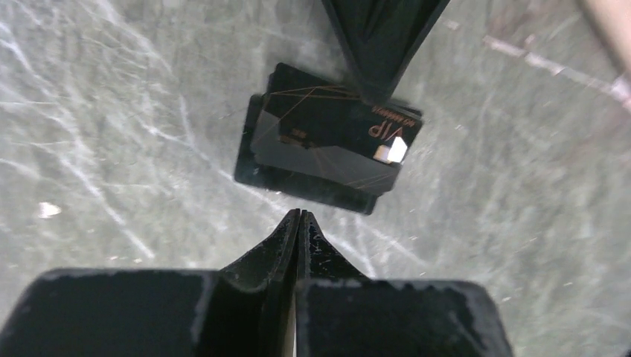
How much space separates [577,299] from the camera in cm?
23.4

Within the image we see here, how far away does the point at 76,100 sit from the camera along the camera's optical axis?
18.1 cm

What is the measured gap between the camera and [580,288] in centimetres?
23.0

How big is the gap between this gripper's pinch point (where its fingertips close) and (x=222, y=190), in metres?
0.074

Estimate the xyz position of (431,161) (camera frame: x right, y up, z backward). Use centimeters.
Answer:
(7.2, 1.2, -19.7)

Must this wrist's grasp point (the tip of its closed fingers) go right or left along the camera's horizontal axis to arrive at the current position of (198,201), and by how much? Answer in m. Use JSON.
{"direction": "left", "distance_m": 0.067}

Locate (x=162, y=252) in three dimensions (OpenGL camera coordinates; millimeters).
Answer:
(-102, -48, -213)

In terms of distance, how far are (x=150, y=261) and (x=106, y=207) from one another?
0.149ft

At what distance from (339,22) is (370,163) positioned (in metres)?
0.081

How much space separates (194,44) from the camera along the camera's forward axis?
173mm

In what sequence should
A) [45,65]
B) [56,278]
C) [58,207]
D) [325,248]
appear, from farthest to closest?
[58,207], [45,65], [325,248], [56,278]

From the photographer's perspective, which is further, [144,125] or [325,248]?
[144,125]

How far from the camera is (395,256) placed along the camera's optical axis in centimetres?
21.8

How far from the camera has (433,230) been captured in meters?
0.212

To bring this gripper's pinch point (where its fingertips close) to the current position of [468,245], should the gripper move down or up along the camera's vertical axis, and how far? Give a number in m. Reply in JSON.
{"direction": "down", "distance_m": 0.026}

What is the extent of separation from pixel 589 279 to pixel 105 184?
33.6 centimetres

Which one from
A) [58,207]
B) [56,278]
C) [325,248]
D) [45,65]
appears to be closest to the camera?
[56,278]

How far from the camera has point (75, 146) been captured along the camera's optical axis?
0.189 m

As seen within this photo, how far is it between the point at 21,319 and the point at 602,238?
29.4 centimetres

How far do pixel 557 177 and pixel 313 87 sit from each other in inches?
6.50

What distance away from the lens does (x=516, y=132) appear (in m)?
0.193

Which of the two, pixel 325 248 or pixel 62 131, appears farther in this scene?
pixel 62 131

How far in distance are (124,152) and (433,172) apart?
0.618ft

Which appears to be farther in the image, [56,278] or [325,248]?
[325,248]

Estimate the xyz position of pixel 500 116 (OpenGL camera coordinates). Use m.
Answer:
(0.110, 0.038, -0.189)

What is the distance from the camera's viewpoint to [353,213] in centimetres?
20.7

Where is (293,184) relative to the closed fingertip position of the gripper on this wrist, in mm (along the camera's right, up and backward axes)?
(-7, 15, -49)
